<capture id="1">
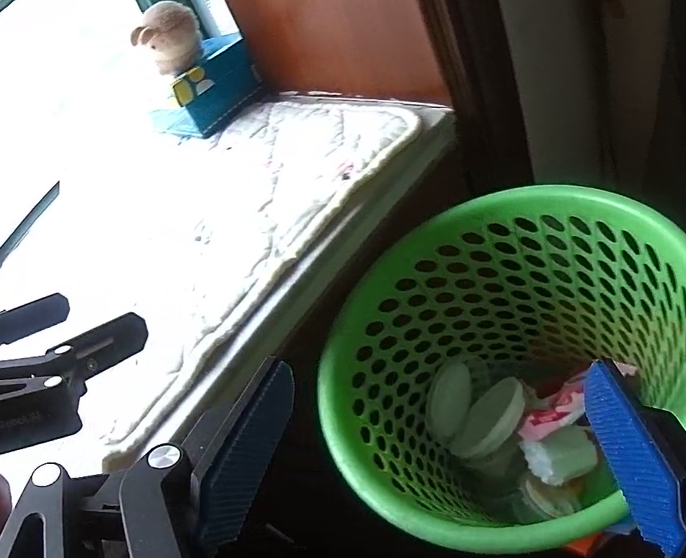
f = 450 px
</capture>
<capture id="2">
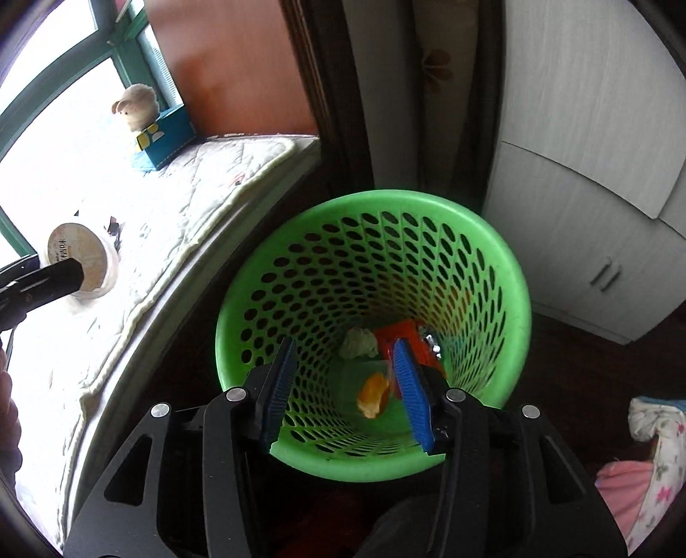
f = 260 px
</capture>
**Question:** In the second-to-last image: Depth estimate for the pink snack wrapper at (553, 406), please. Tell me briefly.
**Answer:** 35.9 centimetres.

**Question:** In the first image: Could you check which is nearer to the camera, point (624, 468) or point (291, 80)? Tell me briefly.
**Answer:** Point (624, 468) is closest.

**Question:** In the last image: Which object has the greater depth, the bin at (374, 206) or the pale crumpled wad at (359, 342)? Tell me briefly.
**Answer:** The pale crumpled wad lies farther out.

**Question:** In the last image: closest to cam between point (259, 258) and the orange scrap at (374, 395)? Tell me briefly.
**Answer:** I'd say point (259, 258).

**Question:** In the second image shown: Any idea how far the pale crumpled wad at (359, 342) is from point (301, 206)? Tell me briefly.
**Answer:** My estimate is 21.4 centimetres.

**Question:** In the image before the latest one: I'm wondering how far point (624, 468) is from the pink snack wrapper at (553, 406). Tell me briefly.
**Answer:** It comes to 31.3 centimetres.

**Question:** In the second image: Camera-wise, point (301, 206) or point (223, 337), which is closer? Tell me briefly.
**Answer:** Should be point (223, 337).

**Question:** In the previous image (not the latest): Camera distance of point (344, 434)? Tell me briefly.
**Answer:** 27.4 centimetres, roughly.

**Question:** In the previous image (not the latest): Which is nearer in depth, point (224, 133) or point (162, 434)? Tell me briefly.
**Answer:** It looks like point (162, 434) is nearer.

